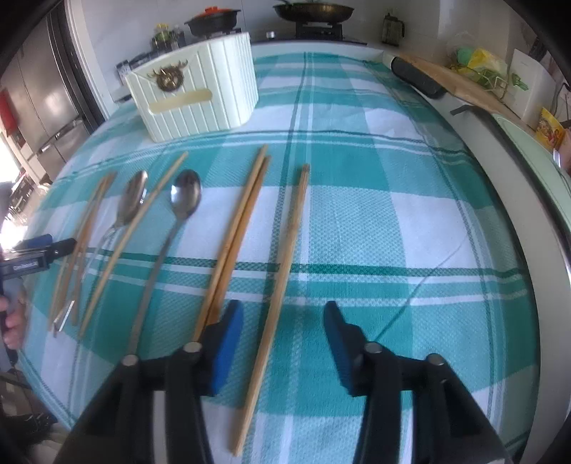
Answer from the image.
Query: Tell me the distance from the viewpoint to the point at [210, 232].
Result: ~16.9 centimeters.
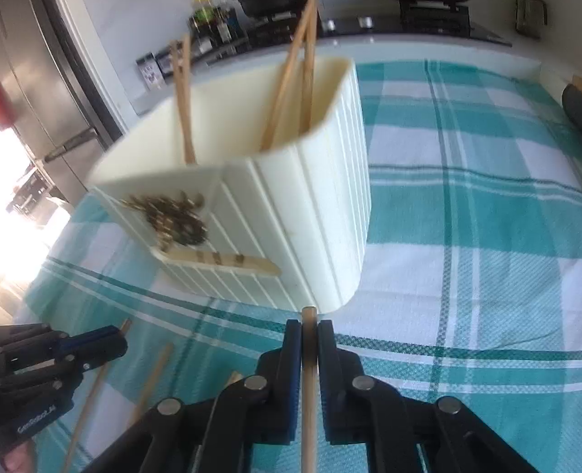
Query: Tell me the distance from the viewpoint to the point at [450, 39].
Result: ~39.0 centimeters.
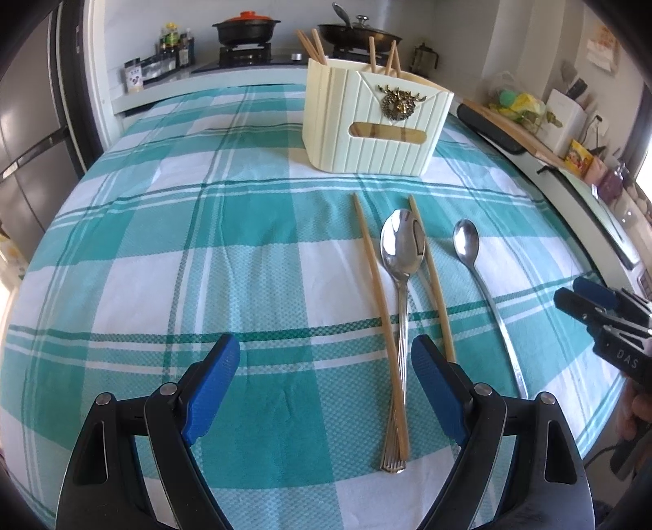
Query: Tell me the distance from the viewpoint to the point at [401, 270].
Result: ~19.3 centimeters.
